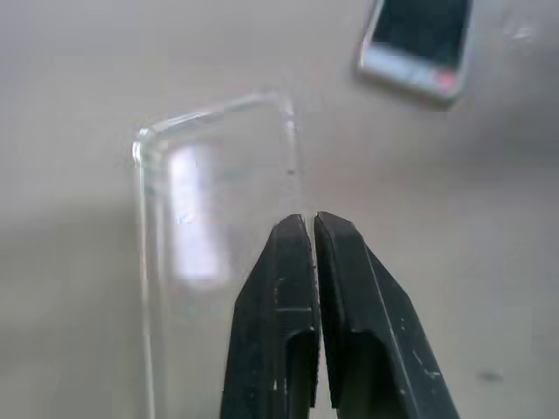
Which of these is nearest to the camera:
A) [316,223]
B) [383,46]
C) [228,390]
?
[228,390]

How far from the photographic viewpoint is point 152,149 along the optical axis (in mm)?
152

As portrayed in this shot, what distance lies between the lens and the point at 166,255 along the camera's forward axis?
0.140m

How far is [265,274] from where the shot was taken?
70 mm

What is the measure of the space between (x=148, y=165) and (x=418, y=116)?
0.132 m

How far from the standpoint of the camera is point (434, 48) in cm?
18.3

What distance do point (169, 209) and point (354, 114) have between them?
0.322 feet

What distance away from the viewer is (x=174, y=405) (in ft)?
0.396

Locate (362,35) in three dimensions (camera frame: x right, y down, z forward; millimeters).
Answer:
(44, -94, 183)

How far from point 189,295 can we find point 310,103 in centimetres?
10.5

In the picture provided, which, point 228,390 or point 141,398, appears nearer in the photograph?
point 228,390

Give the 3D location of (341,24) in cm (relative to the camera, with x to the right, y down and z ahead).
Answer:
(3.3, -10.0, 18.4)

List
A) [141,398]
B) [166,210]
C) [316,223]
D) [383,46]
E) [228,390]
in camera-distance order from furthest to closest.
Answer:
[383,46] → [166,210] → [141,398] → [316,223] → [228,390]

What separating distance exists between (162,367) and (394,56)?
0.595ft

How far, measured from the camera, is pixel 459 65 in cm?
18.3

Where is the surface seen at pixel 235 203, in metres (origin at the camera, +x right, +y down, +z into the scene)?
(-0.019, -0.003, 0.149)

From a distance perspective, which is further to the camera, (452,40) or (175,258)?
(452,40)

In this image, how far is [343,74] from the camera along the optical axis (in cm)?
17.5

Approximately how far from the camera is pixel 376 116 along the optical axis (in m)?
0.170

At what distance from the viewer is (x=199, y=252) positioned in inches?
5.56

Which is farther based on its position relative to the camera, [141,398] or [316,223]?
[141,398]

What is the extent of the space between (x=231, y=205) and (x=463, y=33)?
16.3cm
